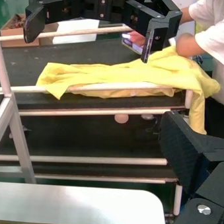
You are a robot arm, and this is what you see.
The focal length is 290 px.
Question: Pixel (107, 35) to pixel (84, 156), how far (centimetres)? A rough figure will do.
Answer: 88

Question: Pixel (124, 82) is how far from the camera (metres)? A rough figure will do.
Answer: 1.18

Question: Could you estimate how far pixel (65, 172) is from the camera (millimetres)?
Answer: 1411

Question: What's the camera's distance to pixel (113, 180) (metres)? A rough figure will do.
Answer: 1.40

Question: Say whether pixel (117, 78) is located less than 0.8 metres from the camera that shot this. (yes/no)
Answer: No

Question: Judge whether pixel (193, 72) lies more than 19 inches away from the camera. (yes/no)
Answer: Yes

